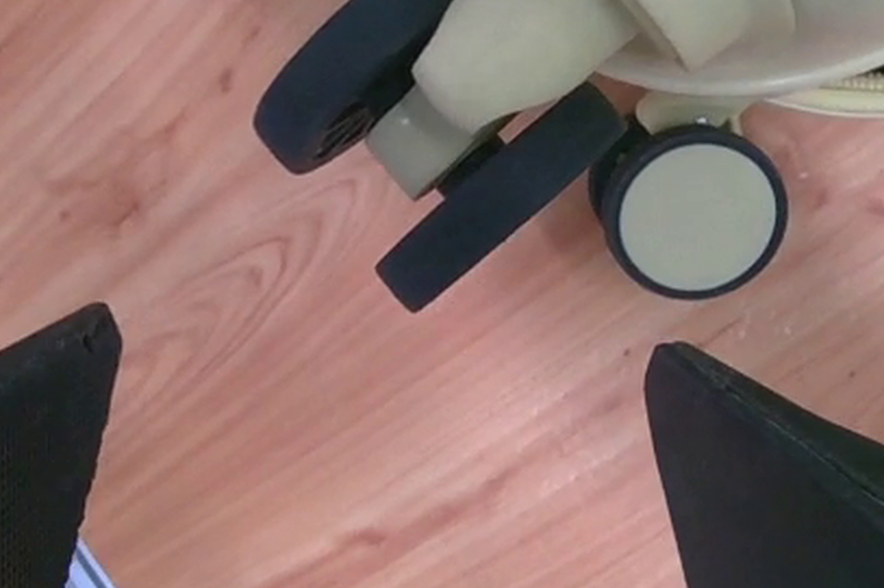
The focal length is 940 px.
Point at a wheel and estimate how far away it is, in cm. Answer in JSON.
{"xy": [337, 87], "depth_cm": 16.4}
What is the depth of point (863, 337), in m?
0.323
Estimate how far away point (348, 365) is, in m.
0.369
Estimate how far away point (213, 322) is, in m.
0.381
